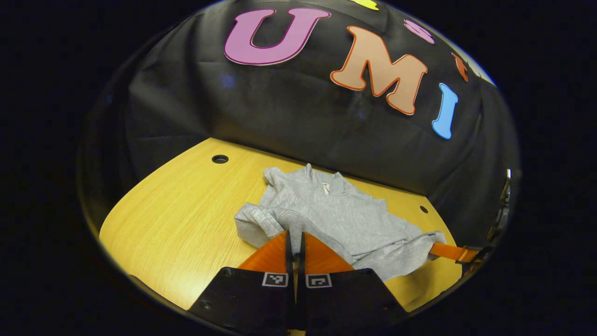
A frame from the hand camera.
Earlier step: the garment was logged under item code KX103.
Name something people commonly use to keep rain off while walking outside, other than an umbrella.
A raincoat

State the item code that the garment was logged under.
The garment was logged under item code KX103.

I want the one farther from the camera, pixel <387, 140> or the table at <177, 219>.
The more distant is pixel <387, 140>.

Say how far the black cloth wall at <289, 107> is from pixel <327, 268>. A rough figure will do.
About 43 cm, straight-line.

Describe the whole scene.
A grey garment lies on a light wooden table, with a black and orange gripper reaching in from the bottom of the view. Behind the table hangs a dark backdrop decorated with colourful letters. Another orange gripper part is visible at the right side of the garment.

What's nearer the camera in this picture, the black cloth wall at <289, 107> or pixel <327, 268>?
Pixel <327, 268> is closest.

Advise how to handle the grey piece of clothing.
Pinch the fabric gently by its edges and move it slowly so it does not bunch up.

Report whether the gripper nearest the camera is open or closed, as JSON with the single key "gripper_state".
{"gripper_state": "closed"}

